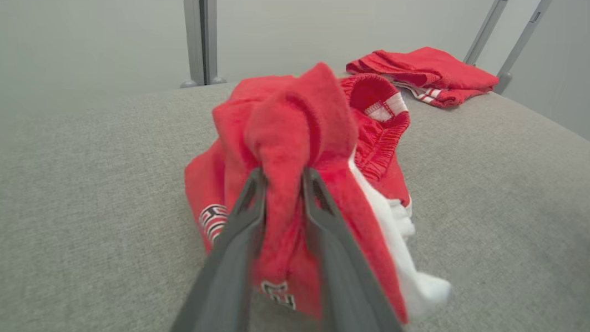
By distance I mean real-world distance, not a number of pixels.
The distance of the point at <51, 208> from the point at <36, 1> is about 44.4 cm.
The scene depth at the point at <51, 208> is 16.7 cm.
Of the point at <427, 95> and the point at <323, 176>, the more distant from the viewpoint is the point at <427, 95>.
Between the point at <396, 124> and the point at <36, 1>, the greater distance from the camera belongs to the point at <36, 1>.
The 3D distance between the point at <72, 62> and the point at <323, 176> comes to 58.5 cm.
In the real scene, the point at <469, 78> and the point at <396, 124> are separated by 28.3 cm, point to point.
